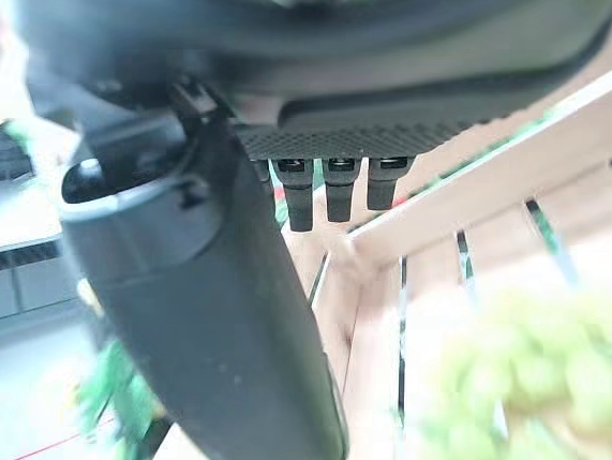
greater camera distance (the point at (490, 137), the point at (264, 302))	The point at (490, 137).
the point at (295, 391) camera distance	81 millimetres.
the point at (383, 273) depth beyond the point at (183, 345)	320 millimetres.
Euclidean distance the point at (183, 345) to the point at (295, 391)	33 millimetres.
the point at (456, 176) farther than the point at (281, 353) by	247 millimetres.
